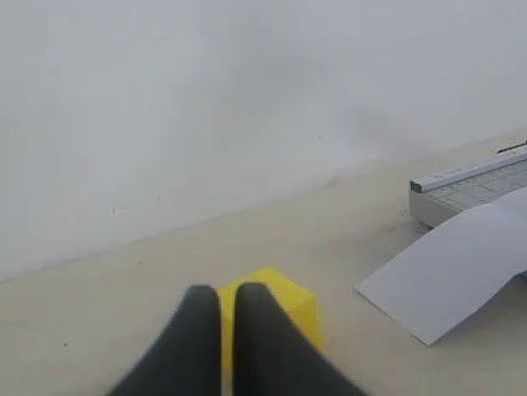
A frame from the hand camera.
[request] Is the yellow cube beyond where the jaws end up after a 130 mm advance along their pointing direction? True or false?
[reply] True
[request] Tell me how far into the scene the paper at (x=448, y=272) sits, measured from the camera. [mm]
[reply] 497 mm
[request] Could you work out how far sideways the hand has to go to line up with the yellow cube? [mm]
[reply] Right by 61 mm
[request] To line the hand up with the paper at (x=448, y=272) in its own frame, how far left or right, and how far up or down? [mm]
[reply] Right by 194 mm, then down by 169 mm
